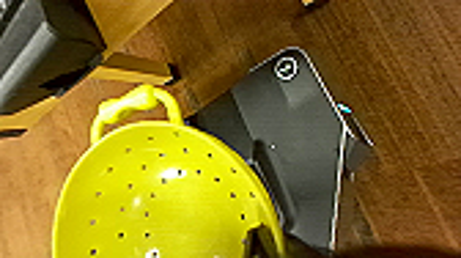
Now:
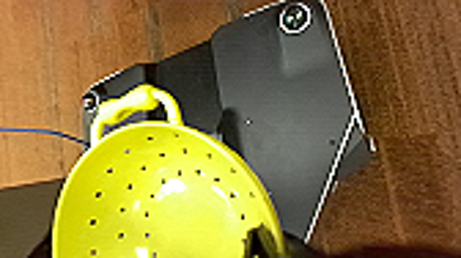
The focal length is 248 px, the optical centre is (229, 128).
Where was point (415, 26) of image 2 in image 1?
[418, 70]
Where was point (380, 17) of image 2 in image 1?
[384, 68]
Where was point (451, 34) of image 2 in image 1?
[451, 72]
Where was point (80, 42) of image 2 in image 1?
hidden
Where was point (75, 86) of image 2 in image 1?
hidden
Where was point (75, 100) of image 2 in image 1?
hidden
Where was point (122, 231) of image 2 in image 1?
moved
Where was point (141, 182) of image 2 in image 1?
moved
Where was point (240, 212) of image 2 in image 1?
moved
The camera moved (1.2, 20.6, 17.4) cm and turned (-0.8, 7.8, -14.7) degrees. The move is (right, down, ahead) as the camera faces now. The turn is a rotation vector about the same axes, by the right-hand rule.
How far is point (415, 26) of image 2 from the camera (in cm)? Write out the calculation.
Same point in image 1: (418, 70)
Lens distortion: small
Without the rotation = (418, 70) rotated by (0.8, -7.8, 14.7) degrees = (378, 113)
Parallax in y = 113 - 26 = 87 px
Pixels from centre = 113 - 128 = -15 px
Depth = (focal length * move down - pixels from centre * move ahead) / parallax = (248 * 20.6 - (-15) * 17.4) / 87 = (5108.8 - (-261)) / 87 = 5369.8 / 87 = 61.7 cm
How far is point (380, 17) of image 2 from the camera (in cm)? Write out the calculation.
Same point in image 1: (384, 68)
Lens distortion: small
Without the rotation = (384, 68) rotated by (0.8, -7.8, 14.7) degrees = (351, 103)
Parallax in y = 103 - 17 = 86 px
Pixels from centre = 103 - 128 = -25 px
Depth = (focal length * move down - pixels from centre * move ahead) / parallax = (248 * 20.6 - (-25) * 17.4) / 86 = (5108.8 - (-435)) / 86 = 5543.8 / 86 = 64.5 cm
